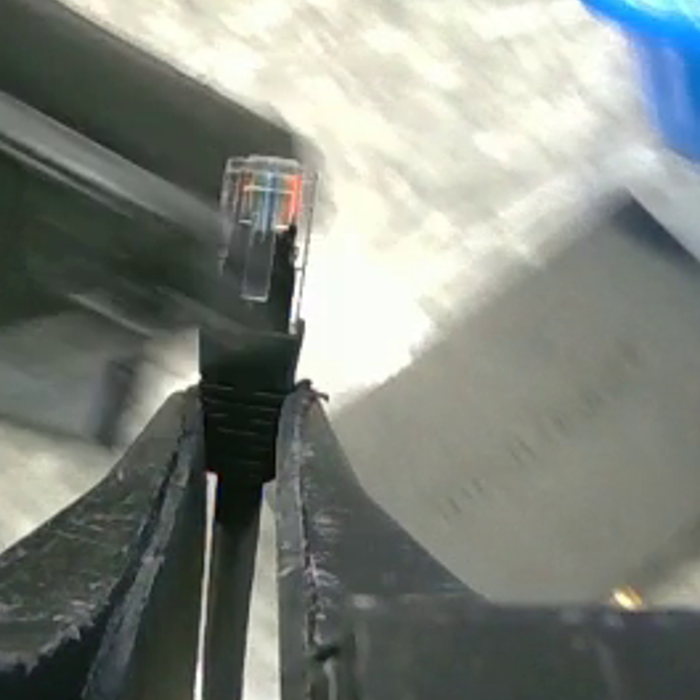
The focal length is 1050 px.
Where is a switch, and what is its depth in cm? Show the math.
Position in the image: (605, 417)
Edges: (486, 296), (681, 551)
Apparent size = √((681 − 486)² + (551 − 296)²) = 321 px
Real size ≈ 9.8 cm
Depth = focal length × real size / apparent size = 1050 × 9.8 / 321 = 32.1 cm
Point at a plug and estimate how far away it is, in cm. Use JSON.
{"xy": [263, 224], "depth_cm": 13.1}
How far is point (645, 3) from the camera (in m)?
0.26
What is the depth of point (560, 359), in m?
0.33
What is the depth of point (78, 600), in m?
0.08
